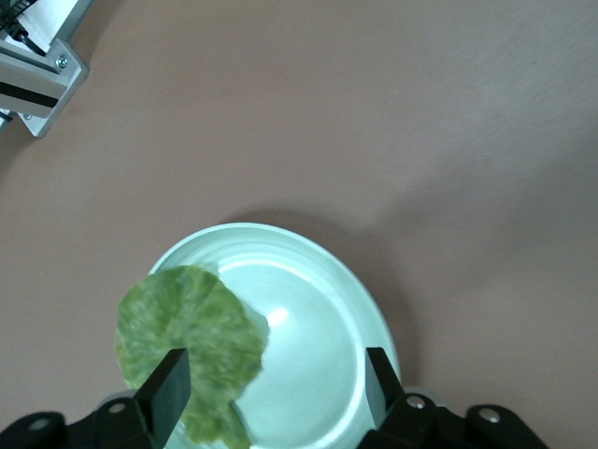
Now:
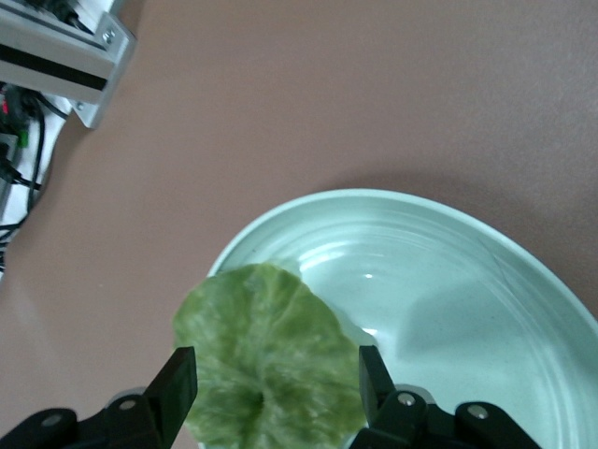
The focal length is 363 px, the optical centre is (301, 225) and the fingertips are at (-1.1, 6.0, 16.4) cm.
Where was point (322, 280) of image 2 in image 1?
[234, 278]
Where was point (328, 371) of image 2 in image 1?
[234, 341]
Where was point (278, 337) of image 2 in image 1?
[200, 318]
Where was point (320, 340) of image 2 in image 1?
[230, 320]
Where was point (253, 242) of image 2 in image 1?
[184, 251]
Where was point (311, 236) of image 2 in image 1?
[227, 248]
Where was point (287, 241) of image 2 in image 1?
[209, 251]
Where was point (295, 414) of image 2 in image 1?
[210, 371]
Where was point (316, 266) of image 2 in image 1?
[230, 269]
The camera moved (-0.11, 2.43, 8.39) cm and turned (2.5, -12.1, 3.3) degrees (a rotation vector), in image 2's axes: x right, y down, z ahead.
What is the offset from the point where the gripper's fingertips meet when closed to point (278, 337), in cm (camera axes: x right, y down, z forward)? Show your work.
Same point in image 1: (200, 318)
Lens distortion: small
With the camera's turn undone = (200, 318) rotated by (-2.5, 12.1, -3.3) degrees = (284, 335)
Shift in x = 284 − 278 = 6 px, too small to triangulate
Depth by eye ≈ 17.7 cm
Right of the camera = (x − centre x) × depth ÷ focal length = (278 − 301) × 17.7 ÷ 363 = -1.1 cm
Down from the camera = (y − centre y) × depth ÷ focal length = (337 − 225) × 17.7 ÷ 363 = 5.5 cm
Offset = (right, down, depth) − fingertips = (-1.1, 5.5, 17.7) − (-1.1, 6.0, 16.4) = (0.0, -0.5, 1.3) cm
Between the fingers? maybe
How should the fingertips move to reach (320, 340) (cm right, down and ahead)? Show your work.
Same point in image 1: (230, 320)
Lens distortion: small
With the camera's turn undone = (230, 320) rotated by (-2.5, 12.1, -3.3) degrees = (313, 337)
Shift in x = 313 − 320 = -7 px, too small to triangulate
Depth by eye ≈ 17.3 cm
Right of the camera = (x − centre x) × depth ÷ focal length = (320 − 301) × 17.3 ÷ 363 = 0.9 cm
Down from the camera = (y − centre y) × depth ÷ focal length = (340 − 225) × 17.3 ÷ 363 = 5.5 cm
Offset = (right, down, depth) − fingertips = (0.9, 5.5, 17.3) − (-1.1, 6.0, 16.4) = (2.0, -0.5, 0.9) cm
Between the fingers? maybe
